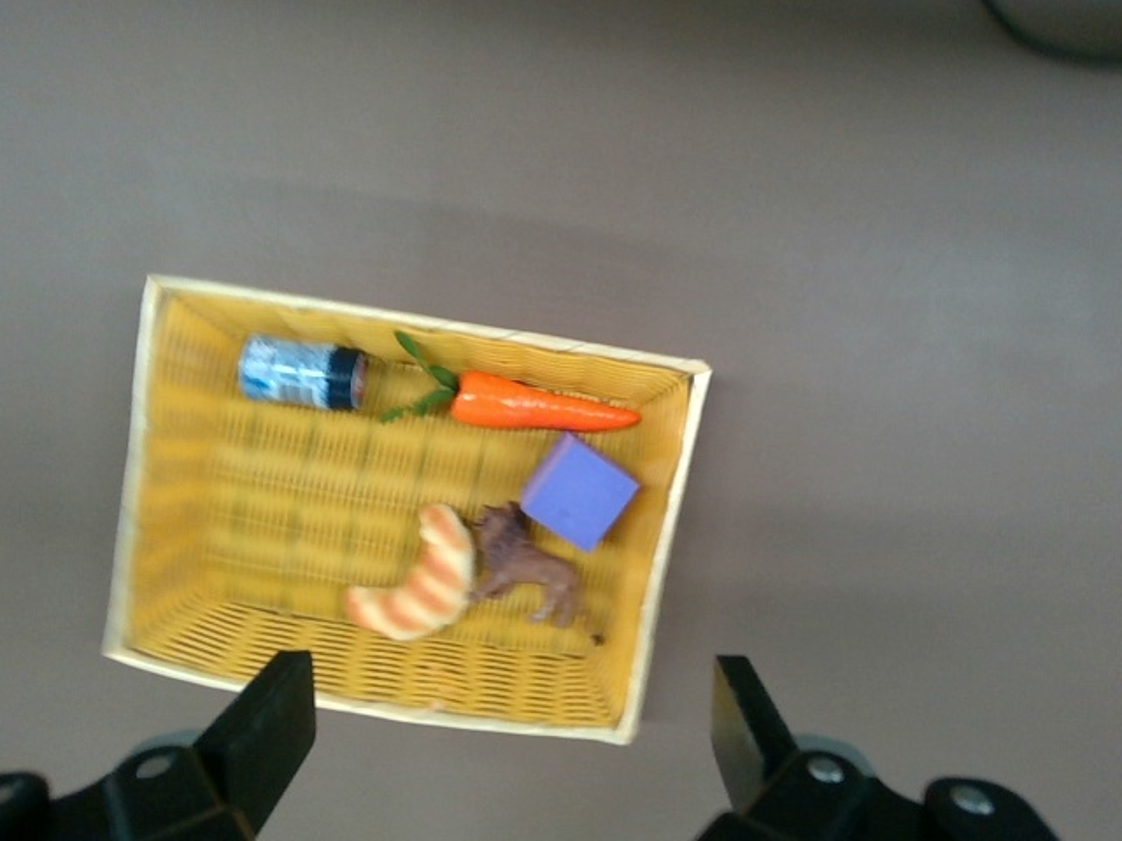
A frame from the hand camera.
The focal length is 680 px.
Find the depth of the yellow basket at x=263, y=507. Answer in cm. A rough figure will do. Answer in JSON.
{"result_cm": 54}

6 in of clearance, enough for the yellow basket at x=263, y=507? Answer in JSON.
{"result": false}

